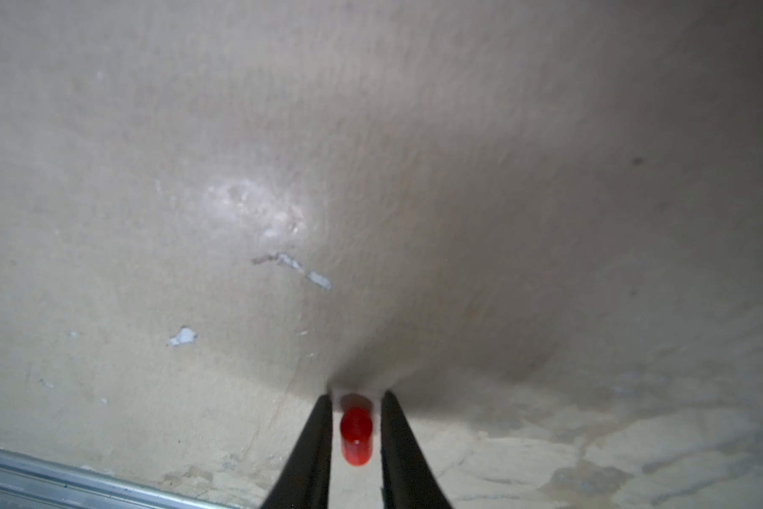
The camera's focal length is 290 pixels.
tool tip to the red cup seen at <355, 425>, in tool frame
Report lengths in inches. Reply in plain English. Answer: For the jaws to reach the red cup seen at <355, 425>, they need to travel 0.1 inches to the left, 0.0 inches down and 0.1 inches back.
